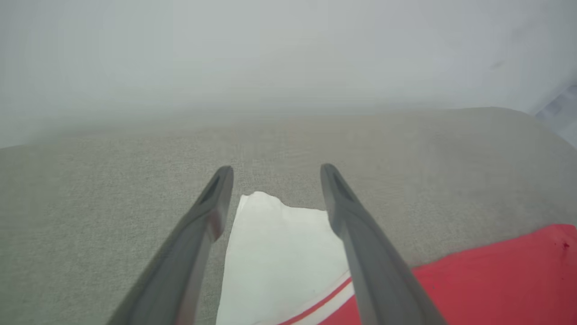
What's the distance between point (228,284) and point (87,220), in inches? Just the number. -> 6.4
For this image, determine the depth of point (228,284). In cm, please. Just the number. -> 19.6
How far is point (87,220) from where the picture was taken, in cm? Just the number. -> 22.0
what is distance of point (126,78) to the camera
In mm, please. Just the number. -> 395
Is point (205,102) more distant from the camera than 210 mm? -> yes
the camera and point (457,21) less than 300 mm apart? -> no
